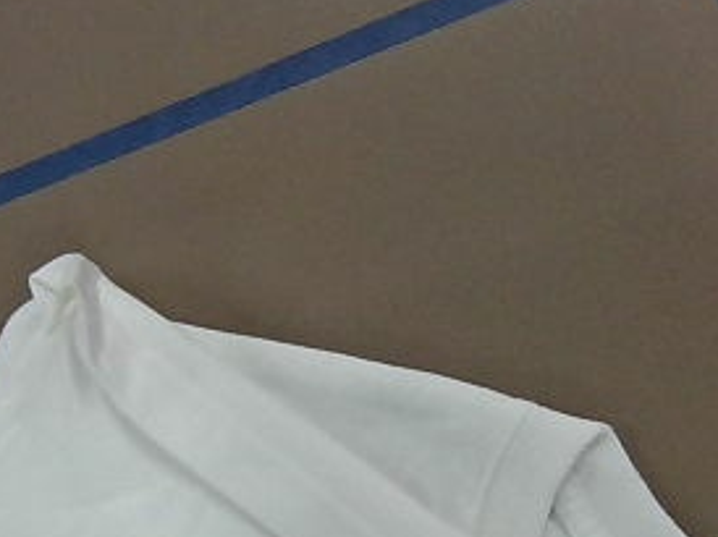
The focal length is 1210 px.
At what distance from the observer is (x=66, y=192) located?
1.338 ft

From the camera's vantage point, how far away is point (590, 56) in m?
0.379

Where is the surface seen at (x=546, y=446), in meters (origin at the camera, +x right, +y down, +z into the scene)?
(0.057, 0.055, 0.368)

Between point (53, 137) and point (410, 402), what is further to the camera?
point (53, 137)

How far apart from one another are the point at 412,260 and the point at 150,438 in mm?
103

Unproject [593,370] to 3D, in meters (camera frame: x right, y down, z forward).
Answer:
(0.072, 0.031, 0.371)

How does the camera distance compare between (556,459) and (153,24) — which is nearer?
(556,459)

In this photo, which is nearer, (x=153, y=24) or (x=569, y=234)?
(x=569, y=234)

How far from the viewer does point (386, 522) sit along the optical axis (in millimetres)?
373

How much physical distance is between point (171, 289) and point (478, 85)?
0.119 m

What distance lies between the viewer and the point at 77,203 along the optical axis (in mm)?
407

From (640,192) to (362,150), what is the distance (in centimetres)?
8.8

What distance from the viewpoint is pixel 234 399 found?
0.388 meters

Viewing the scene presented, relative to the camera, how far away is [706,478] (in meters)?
0.362

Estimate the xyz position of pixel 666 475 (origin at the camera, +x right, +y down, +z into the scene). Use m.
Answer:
(0.093, 0.063, 0.364)

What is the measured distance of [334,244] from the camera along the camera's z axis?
39.0 centimetres

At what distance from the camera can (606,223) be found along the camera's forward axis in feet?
1.225

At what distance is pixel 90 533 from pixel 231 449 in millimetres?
55

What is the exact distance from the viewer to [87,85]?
1.346ft

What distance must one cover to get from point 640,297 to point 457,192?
0.214 feet
